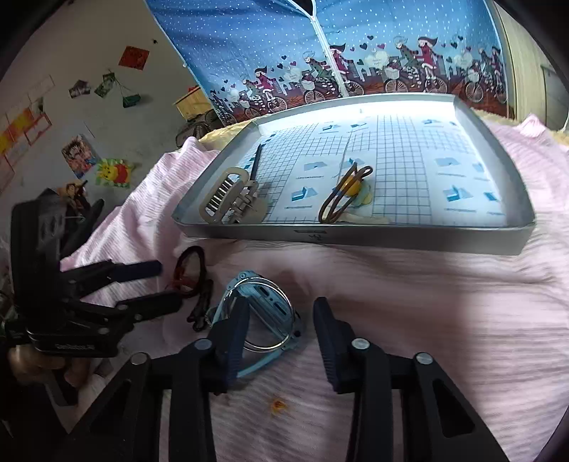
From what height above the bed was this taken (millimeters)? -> 121 millimetres.
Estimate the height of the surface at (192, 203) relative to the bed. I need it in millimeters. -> 16 millimetres.
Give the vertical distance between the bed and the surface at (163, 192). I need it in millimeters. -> 29 millimetres.
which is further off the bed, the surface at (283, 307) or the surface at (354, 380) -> The surface at (354, 380).
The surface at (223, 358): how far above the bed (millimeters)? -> 57 millimetres.
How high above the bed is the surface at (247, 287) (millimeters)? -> 27 millimetres.
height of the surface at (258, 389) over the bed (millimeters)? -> 0 millimetres.
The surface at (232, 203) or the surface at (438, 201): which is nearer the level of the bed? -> The surface at (438, 201).
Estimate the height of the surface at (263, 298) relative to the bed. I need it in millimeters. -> 21 millimetres.
